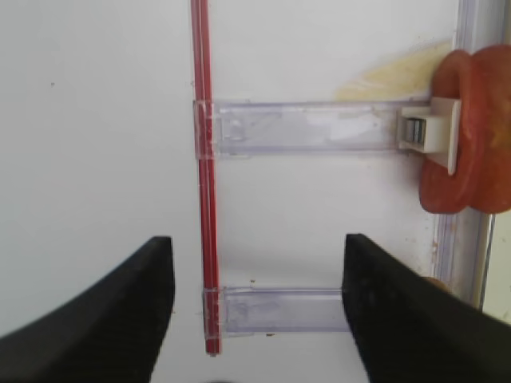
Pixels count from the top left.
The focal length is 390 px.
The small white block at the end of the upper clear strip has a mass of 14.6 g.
Operator question: how far should I jog the arm left/right and up/down to center on the point at (467, 131) (metres)? Roughly is fine.
Answer: 0.11 m to the right, then 0.01 m up
What distance along the pointing axis separates the jaws from the point at (467, 131) (metres)? Roughly is fine.
Answer: 0.10 m
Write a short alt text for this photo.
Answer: Clear strips and red bar on a pale surface
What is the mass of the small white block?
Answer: 14.6 g
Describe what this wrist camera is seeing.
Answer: Two clear plastic strips run across a pale surface, joined on the left to a thin, upright red strip. At the right edge there are rounded reddish-brown shapes, with a small white block at the end of the upper clear strip. Two blurry dark gripper tips reach in from the bottom.
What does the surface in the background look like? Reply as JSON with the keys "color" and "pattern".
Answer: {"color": "white", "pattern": "plain"}
